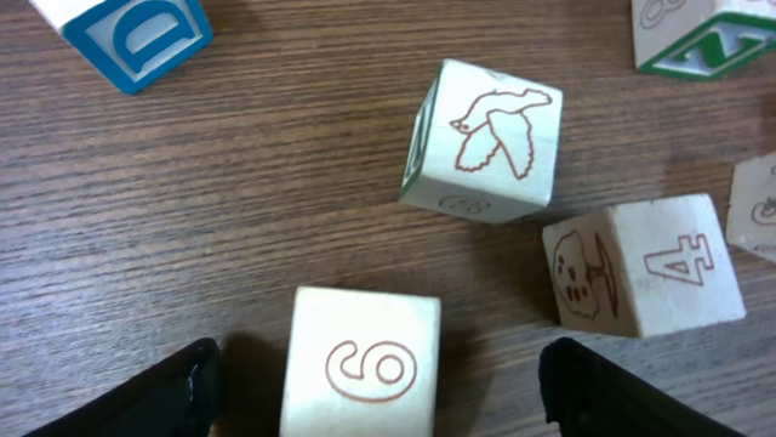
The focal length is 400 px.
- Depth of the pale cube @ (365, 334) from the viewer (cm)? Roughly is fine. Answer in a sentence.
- From the look of it, the pale cube @ (365, 334) is 8 cm from the camera.
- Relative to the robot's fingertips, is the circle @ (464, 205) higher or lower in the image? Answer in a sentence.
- The circle @ (464, 205) is higher in the image.
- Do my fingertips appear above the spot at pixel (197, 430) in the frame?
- Yes.
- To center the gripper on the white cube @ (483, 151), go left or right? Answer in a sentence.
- The lateral correction needed for the white cube @ (483, 151) is to the right.
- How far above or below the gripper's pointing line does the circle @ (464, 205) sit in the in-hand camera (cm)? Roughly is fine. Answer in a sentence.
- In the wrist camera image, the vertical offset of the circle @ (464, 205) from the gripper's pointing line is 3 cm up.
